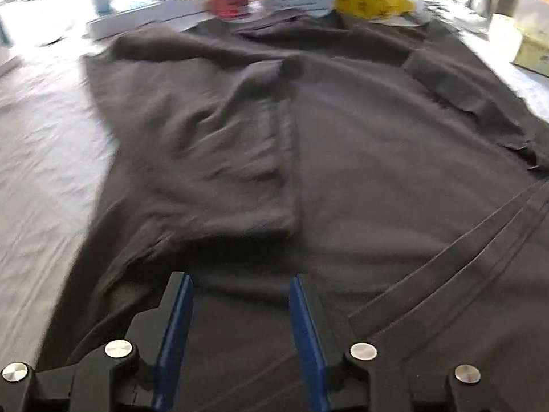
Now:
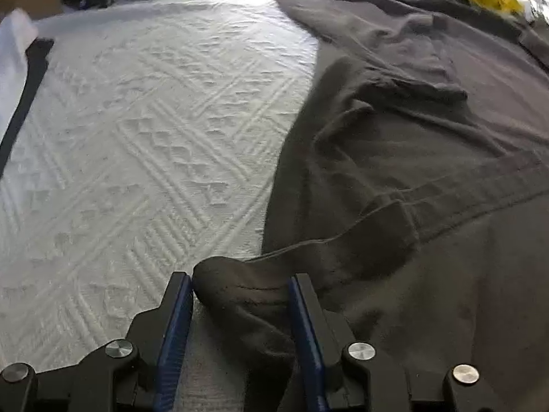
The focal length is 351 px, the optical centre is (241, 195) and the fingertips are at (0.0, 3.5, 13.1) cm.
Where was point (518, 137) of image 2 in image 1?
[383, 265]
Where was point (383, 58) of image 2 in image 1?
[187, 172]
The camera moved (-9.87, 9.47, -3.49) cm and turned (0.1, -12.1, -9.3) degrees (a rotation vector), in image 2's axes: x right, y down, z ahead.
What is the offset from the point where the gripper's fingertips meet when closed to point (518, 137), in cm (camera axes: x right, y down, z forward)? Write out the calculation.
Same point in image 1: (383, 265)
Lens distortion: too large to triangulate
Depth by eye ≈ 19.4 cm
Right of the camera ≈ 20.2 cm
Down from the camera ≈ -4.2 cm
From the fingertips = (right, down, depth) - fingertips = (20.2, -4.2, 19.4) - (0.0, 3.5, 13.1) = (20.2, -7.7, 6.3) cm
Between the fingers? no
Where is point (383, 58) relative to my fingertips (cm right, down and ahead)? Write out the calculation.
Same point in image 1: (187, 172)
Lens distortion: too large to triangulate
Depth by eye ≈ 25.7 cm
Right of the camera ≈ 11.7 cm
Down from the camera ≈ -11.3 cm
From the fingertips = (right, down, depth) - fingertips = (11.7, -11.3, 25.7) - (0.0, 3.5, 13.1) = (11.7, -14.8, 12.6) cm
Between the fingers? no
